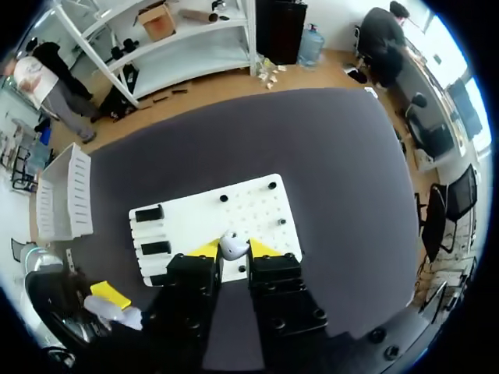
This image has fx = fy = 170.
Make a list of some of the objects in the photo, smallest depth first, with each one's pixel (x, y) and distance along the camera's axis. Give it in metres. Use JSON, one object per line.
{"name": "black rectangular block", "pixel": [161, 247], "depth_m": 0.235}
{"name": "black rectangular block", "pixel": [155, 213], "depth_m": 0.249}
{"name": "white pegboard", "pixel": [259, 209], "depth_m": 0.263}
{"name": "white metal shelf", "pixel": [189, 58], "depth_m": 1.172}

